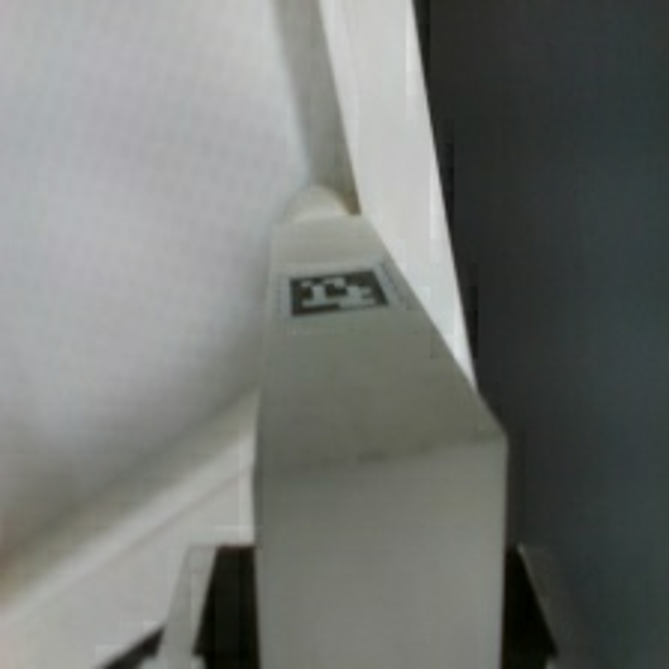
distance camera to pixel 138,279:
18.7cm
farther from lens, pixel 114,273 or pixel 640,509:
pixel 640,509
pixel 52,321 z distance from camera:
18.8cm
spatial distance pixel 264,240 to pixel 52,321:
8.6cm
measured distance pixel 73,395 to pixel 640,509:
25.8cm
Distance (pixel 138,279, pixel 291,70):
7.6cm
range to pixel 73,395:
19.4cm
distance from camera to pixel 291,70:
17.7cm
